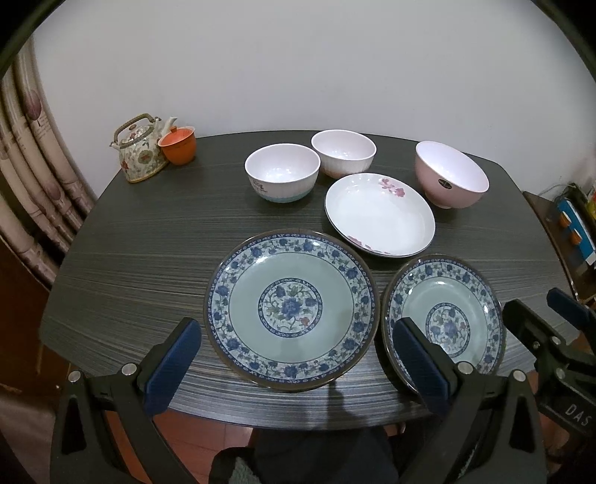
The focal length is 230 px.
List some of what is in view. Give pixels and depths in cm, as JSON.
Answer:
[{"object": "dark table", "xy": [142, 261], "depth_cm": 30.0}]

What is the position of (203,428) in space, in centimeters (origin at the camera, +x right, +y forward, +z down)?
(-33.2, 58.3, 62.4)

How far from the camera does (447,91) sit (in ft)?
1.226

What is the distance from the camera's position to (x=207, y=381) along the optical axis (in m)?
0.207

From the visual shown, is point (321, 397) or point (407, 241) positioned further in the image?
point (407, 241)

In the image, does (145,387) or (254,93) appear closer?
(145,387)

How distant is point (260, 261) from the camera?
0.287 metres

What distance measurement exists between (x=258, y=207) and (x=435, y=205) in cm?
31.6

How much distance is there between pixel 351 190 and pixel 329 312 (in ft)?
0.670

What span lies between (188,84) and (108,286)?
0.485 m

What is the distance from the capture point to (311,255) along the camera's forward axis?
29.0 centimetres

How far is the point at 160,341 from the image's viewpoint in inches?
9.09

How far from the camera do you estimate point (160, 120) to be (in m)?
0.410

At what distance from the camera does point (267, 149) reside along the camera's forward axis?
1.166ft

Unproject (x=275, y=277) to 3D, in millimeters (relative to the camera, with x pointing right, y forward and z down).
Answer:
(-26, 276, 31)

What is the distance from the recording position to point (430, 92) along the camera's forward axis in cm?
39.0

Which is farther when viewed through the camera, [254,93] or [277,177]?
[254,93]

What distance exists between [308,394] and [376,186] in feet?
1.071
